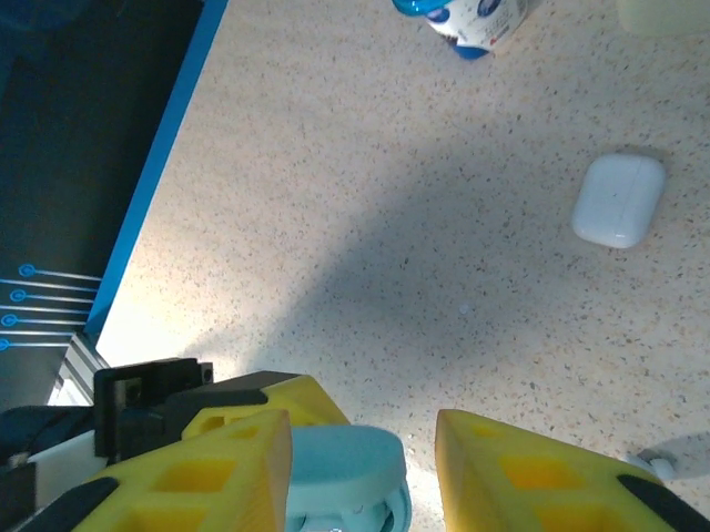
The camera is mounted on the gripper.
Work out how far the surface at [88, 375] is from the surface at [635, 191].
A. 1279 millimetres
B. 4517 millimetres
C. 680 millimetres
D. 2403 millimetres
C.
Find the distance between the surface at [88, 375] and the camera.
A. 157 millimetres
B. 310 millimetres
C. 610 millimetres
C.
Please tell me whether the surface at [300, 443] or the surface at [635, 191] is farther from the camera.
A. the surface at [635, 191]
B. the surface at [300, 443]
A.
I want to know how far the surface at [226, 464] is from the camera.
A. 152 millimetres
B. 32 millimetres
C. 70 millimetres
D. 15 millimetres
C.
Estimate how far from the lens the surface at [301, 111] is.
A. 4690 millimetres
B. 462 millimetres
C. 1000 millimetres
D. 2166 millimetres
B.
How far away from the viewer does the surface at [626, 283] sit?
A. 280 millimetres
B. 66 millimetres
C. 32 millimetres
D. 136 millimetres
A.
